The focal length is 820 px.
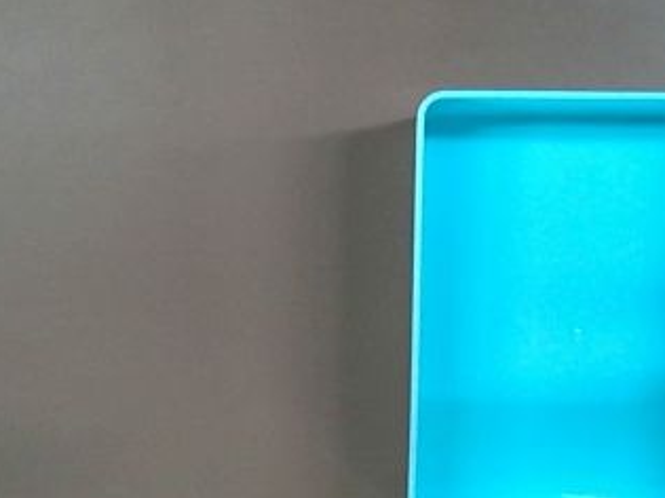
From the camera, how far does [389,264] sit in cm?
56.1

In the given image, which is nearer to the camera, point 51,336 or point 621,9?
point 621,9

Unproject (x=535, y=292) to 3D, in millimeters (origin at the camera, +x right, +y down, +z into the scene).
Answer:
(138, 30, 559)

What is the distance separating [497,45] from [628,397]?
0.848ft

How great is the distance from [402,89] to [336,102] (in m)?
0.044

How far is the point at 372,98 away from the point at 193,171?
0.130 meters

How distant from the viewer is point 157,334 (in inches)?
22.50

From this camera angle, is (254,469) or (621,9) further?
(254,469)

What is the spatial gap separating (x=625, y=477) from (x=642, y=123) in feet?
0.814

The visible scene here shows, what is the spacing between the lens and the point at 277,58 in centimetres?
54.3

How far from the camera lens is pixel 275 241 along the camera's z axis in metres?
0.560

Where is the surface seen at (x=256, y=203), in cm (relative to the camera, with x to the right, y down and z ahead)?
(-5.2, -3.1, 55.7)

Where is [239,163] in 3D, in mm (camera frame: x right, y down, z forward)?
(-63, -57, 553)

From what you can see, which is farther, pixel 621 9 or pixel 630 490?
pixel 630 490

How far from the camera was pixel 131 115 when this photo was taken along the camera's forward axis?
55.0 centimetres

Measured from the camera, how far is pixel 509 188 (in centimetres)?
54.9

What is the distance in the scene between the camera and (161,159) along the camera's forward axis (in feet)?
1.818

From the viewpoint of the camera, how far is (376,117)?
21.53 inches

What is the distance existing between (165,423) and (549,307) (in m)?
0.282

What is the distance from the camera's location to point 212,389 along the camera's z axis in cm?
57.6

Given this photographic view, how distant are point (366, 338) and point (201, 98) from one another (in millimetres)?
198
